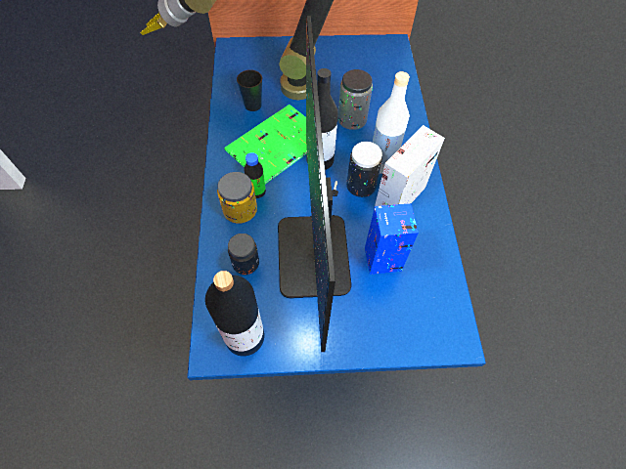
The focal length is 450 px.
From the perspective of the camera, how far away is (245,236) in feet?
3.375

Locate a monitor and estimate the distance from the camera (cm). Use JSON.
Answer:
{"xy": [299, 228], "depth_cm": 114.1}

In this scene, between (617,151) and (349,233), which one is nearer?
(349,233)

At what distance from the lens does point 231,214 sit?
43.99 inches

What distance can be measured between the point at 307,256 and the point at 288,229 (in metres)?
0.092

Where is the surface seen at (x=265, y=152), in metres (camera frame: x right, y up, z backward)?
(-0.132, 0.228, -1.261)

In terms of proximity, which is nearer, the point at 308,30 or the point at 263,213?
the point at 308,30

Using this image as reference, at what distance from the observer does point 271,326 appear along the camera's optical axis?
1.022m

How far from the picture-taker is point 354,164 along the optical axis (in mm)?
1104

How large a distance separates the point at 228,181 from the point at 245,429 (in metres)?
0.875

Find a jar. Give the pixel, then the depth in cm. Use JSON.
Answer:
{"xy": [364, 169], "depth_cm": 109.7}

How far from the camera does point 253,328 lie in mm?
880

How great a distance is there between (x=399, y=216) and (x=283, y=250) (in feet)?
1.015

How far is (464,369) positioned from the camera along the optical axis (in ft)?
5.266

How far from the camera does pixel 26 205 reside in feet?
6.295

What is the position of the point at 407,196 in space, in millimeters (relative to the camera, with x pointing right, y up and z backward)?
(231, 92, -1110)

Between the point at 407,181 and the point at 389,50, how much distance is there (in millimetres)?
693

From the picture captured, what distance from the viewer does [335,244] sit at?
111.9cm
